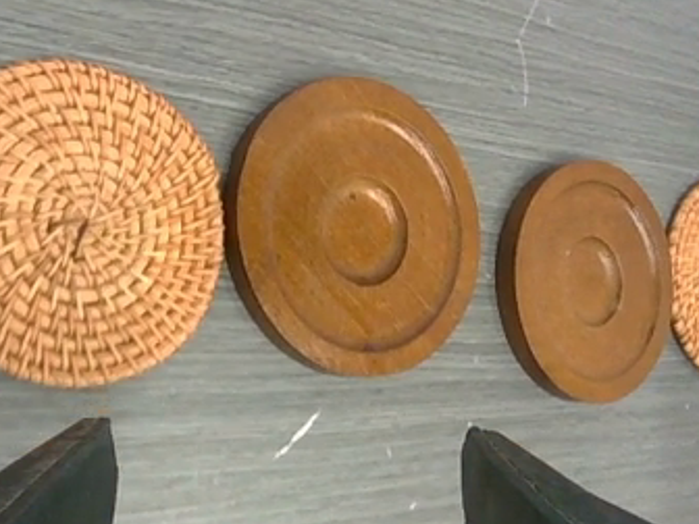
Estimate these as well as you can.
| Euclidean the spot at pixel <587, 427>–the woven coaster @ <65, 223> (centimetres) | 25 |
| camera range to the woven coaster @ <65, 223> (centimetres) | 24 |
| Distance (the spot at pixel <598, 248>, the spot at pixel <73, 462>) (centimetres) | 31 |
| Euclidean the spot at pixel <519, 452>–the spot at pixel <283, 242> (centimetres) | 17 |
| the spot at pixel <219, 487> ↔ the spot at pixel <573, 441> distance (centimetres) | 18 |
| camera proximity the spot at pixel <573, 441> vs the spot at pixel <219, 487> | spot at pixel <219, 487> |
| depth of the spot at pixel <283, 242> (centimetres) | 28 |
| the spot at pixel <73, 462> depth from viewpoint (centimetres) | 12 |
